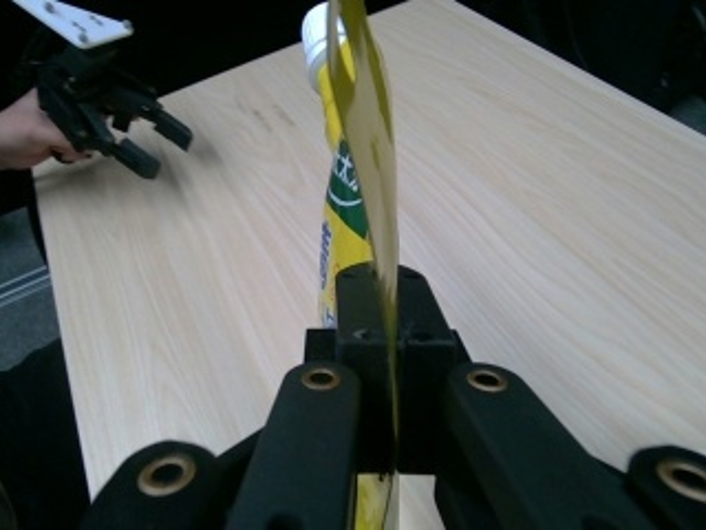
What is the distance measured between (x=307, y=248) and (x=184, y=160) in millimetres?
205

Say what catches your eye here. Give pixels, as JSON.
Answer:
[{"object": "pouch", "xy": [362, 166]}]

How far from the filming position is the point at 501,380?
0.072 metres

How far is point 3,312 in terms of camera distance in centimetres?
125.4

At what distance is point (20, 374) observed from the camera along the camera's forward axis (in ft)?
1.575

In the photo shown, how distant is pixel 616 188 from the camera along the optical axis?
1.437 ft

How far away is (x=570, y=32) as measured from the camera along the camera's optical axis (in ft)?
4.791

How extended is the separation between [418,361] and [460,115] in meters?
0.491

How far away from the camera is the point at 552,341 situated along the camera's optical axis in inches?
13.88

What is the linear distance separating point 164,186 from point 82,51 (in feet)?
0.476

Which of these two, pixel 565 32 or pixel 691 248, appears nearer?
pixel 691 248

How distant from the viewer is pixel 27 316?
4.059 ft

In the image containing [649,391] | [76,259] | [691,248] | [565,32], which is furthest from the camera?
[565,32]

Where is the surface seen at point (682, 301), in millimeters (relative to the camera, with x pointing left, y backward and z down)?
(-242, -363, 27)

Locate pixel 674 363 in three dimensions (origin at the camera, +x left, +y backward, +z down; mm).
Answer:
(-217, -335, 67)

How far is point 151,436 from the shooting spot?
33.5cm

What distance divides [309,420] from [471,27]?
2.240ft

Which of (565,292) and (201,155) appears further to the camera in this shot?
(201,155)
